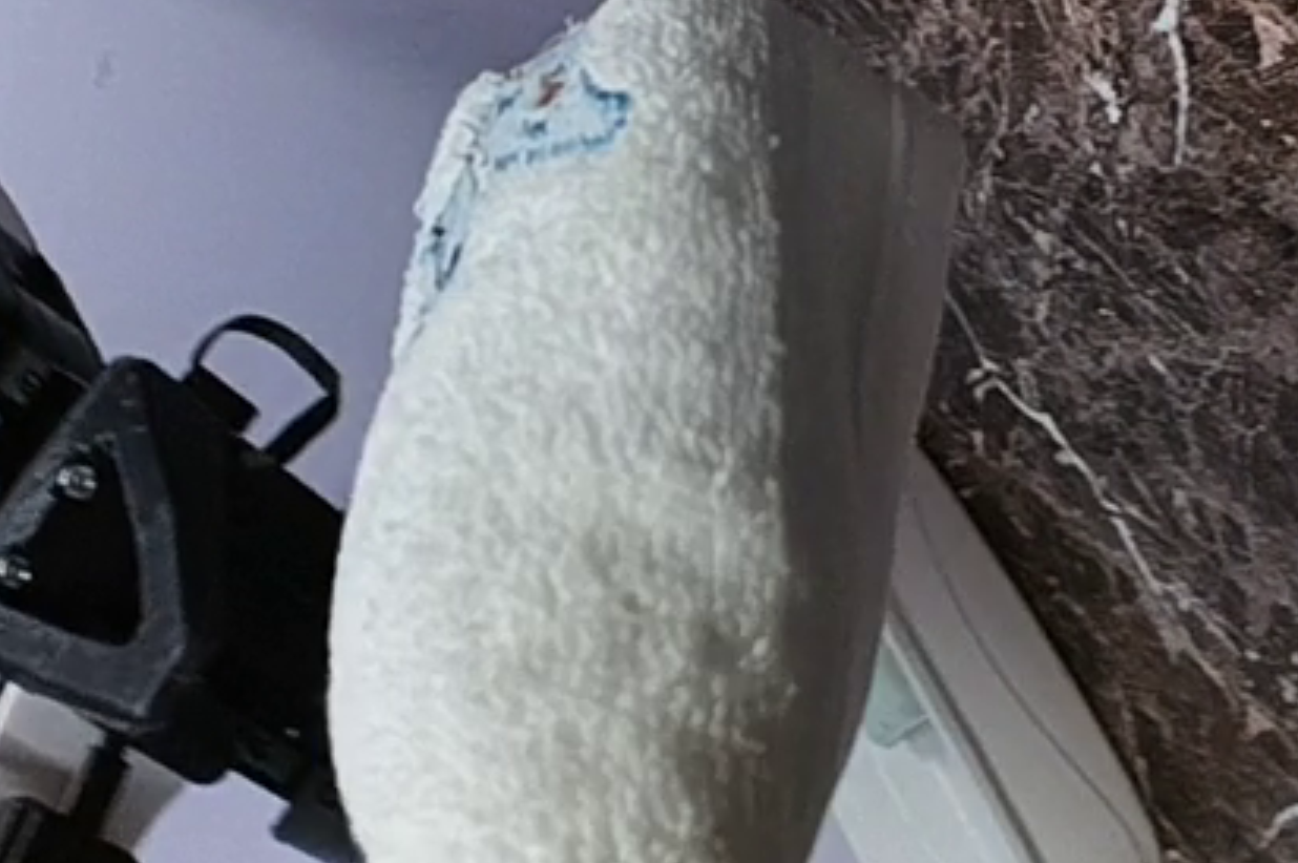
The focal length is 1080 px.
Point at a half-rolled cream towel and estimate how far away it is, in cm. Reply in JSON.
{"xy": [609, 593], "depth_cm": 7.7}
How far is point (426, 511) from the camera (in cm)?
8.5
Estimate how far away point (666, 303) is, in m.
0.087
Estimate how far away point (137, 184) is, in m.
0.773
